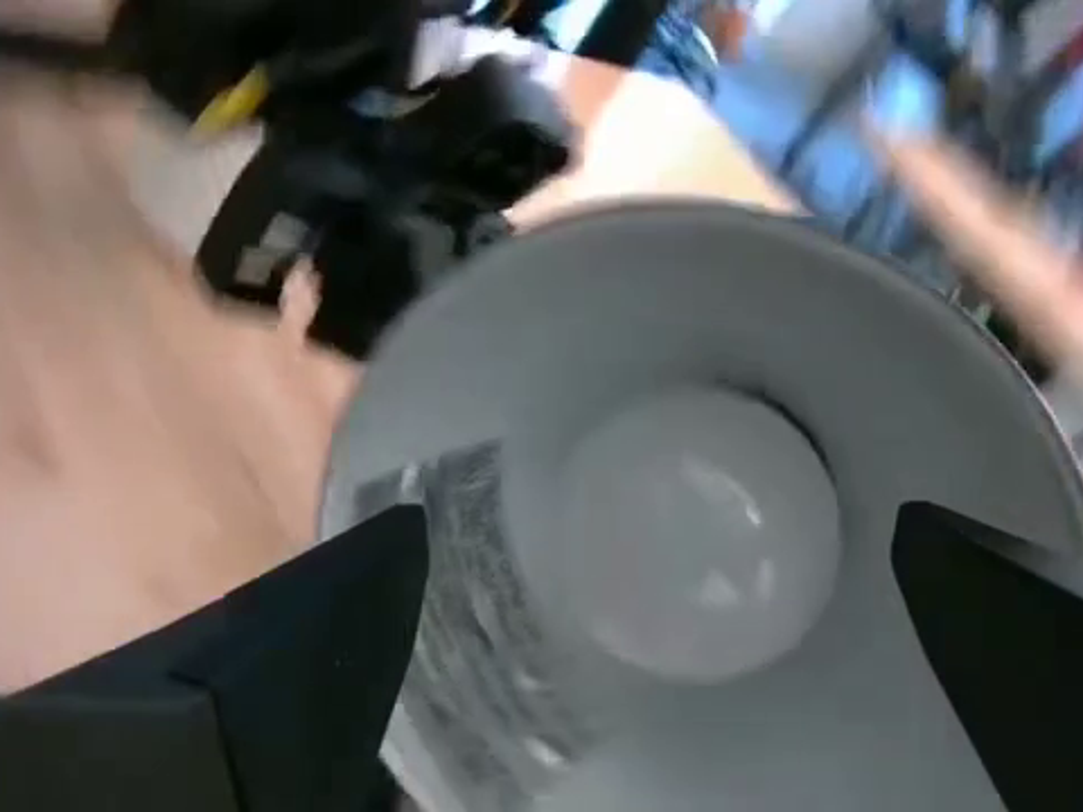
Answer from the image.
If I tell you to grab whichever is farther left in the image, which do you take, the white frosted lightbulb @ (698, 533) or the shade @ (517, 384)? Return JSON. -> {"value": "the shade"}
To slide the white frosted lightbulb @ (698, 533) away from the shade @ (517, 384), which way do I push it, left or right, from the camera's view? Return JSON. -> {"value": "right"}
